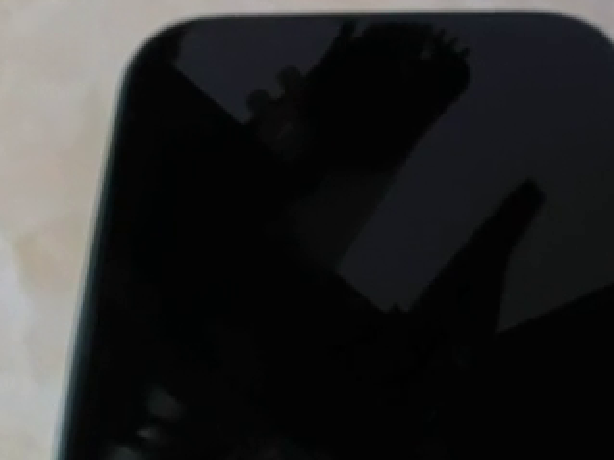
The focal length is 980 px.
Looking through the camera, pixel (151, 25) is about 0.15 meters away.
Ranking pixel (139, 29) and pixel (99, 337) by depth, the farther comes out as pixel (139, 29).
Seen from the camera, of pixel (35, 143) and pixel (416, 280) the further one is pixel (35, 143).
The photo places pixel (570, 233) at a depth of 0.12 meters.
